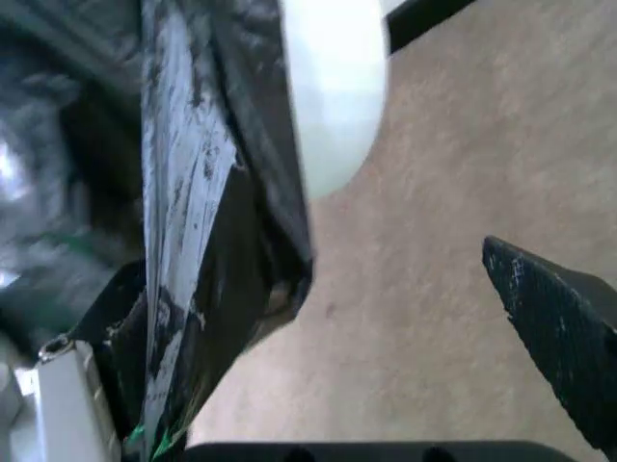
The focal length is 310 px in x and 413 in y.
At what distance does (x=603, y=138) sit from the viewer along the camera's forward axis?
296mm

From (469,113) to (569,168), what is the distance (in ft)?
0.40

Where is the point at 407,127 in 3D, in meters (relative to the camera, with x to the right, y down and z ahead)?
(0.151, -0.117, 0.458)

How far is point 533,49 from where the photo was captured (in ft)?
1.18

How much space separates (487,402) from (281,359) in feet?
1.00

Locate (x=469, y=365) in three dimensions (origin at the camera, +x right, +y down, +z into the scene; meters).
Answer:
(0.176, 0.105, 0.329)

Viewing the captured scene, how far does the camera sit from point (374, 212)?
46.4 cm

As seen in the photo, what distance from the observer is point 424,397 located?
353 millimetres

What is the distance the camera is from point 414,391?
0.36 metres

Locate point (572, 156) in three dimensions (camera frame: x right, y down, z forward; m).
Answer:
(0.269, -0.058, 0.309)

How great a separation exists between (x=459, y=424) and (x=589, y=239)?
0.597 ft

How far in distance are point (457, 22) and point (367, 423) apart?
1.406 ft

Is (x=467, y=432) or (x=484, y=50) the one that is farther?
(x=484, y=50)

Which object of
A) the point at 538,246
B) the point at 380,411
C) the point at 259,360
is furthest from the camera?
the point at 259,360

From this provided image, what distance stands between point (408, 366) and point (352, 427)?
0.10 metres

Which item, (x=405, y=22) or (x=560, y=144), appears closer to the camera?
(x=560, y=144)

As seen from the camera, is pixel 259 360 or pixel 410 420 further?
pixel 259 360

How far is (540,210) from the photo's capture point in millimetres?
318

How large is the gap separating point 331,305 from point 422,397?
167 millimetres

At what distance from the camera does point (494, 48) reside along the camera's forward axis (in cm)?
39.2

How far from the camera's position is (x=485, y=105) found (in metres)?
0.38

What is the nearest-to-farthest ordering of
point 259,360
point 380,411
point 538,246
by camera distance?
point 538,246 → point 380,411 → point 259,360

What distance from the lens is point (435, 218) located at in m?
0.40
